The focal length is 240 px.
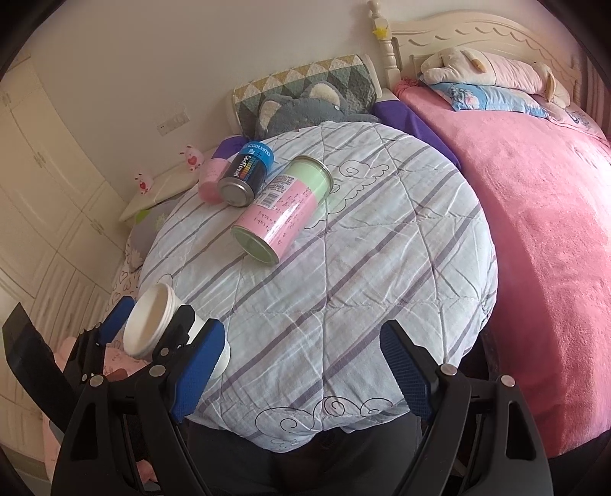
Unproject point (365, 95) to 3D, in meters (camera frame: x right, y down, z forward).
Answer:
(0.282, -0.736, 0.824)

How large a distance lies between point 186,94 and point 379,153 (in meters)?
1.306

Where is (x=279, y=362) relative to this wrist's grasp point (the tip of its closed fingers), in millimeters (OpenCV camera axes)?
(-21, 55, 71)

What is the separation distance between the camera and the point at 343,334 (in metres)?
0.197

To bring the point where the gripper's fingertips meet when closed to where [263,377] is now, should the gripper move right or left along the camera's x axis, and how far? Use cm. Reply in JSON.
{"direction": "left", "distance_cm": 3.6}

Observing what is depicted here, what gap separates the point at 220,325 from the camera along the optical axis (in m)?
0.108

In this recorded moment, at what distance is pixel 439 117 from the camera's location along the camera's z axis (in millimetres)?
633

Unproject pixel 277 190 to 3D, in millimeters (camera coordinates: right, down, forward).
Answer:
(-26, -77, 249)

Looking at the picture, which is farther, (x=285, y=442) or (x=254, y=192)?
(x=254, y=192)

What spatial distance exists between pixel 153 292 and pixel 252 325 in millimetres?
105

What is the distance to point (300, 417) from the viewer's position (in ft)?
0.562

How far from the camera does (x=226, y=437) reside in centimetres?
31.0

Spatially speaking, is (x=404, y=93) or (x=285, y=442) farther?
(x=404, y=93)

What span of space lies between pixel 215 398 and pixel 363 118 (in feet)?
3.117

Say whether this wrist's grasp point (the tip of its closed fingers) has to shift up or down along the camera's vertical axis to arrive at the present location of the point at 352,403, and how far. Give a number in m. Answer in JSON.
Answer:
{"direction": "down", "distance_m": 0.080}

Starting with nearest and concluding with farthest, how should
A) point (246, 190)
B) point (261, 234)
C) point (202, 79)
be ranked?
1. point (261, 234)
2. point (246, 190)
3. point (202, 79)

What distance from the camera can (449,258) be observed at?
0.660 ft

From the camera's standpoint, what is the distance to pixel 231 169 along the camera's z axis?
332 millimetres

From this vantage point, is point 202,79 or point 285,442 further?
point 202,79

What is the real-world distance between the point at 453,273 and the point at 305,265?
6.14 inches

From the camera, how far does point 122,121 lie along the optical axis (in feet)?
3.466

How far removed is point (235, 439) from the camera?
309mm

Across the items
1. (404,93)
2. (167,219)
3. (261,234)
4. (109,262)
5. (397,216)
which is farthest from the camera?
(109,262)

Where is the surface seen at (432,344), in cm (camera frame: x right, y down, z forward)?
(10.9, 6.9, 16.6)

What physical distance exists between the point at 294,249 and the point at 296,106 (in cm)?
82.7

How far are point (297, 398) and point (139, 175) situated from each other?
5.844 feet

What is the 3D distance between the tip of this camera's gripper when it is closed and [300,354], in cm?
8.3
